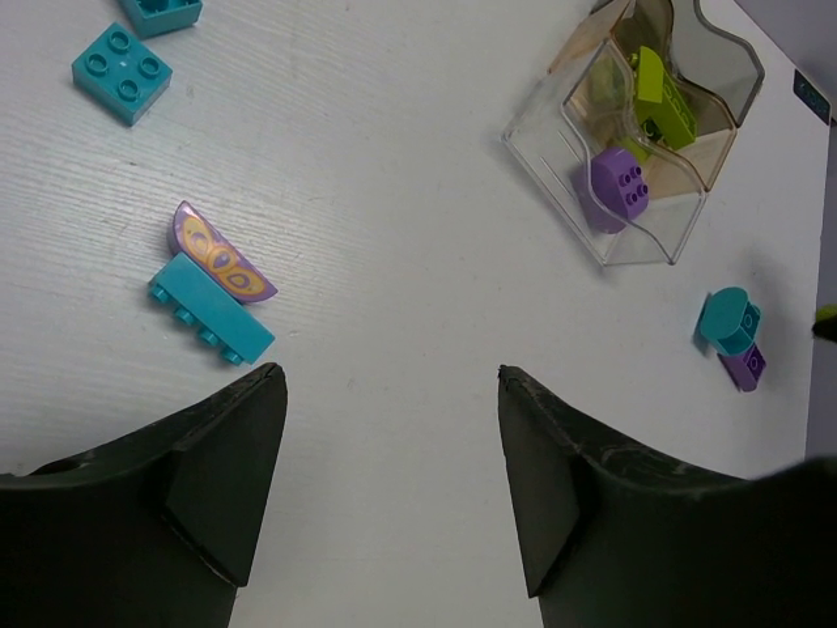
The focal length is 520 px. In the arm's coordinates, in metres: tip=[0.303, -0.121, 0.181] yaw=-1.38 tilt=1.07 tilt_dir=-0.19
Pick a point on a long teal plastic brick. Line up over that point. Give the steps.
Long teal plastic brick: at (228, 327)
Spot straight below the gripper: (237, 365)
Error right in the picture ≈ -0.013 m
Error up in the picture ≈ 0.020 m
Picture right, in the arm's axes = (cos(yaw), sin(yaw)) = (cos(-1.38), sin(-1.38)) = (0.190, -0.982)
Picture up, in the arm's axes = (-sin(yaw), cos(yaw)) = (0.982, 0.190)
Move = error right * picture right + error up * picture up = -0.013 * (0.190, -0.982) + 0.020 * (0.982, 0.190) = (0.017, 0.017) m
New position = tip + move = (0.303, -0.121) + (0.017, 0.017) = (0.320, -0.104) m
Distance to move = sqrt(0.017^2 + 0.017^2) = 0.024 m
Lined up before moving (within 0.02 m)? 0.024 >= 0.02, so no
